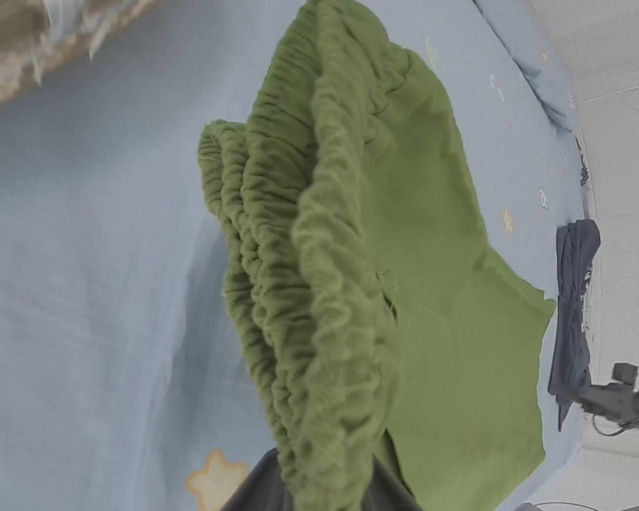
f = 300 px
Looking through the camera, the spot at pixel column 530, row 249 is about 42.6 cm away.
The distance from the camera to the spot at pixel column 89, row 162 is 11.4 cm.
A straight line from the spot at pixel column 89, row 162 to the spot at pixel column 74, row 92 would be 3.7 cm long.
